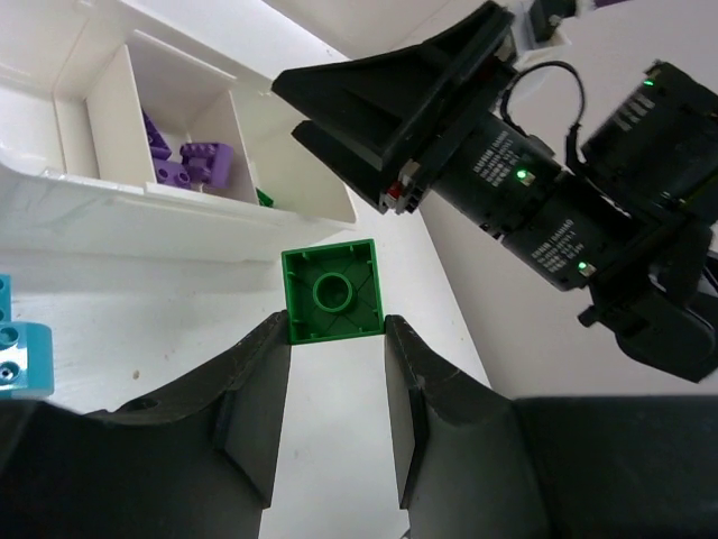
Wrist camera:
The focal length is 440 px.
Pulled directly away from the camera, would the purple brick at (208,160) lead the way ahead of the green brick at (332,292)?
Yes
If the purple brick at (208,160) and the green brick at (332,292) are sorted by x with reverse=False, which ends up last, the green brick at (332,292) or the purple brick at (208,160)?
The green brick
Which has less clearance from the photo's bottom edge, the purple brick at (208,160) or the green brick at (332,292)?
The green brick
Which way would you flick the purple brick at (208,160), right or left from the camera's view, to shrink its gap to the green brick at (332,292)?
Right
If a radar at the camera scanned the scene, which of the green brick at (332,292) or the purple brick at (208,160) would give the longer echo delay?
The purple brick
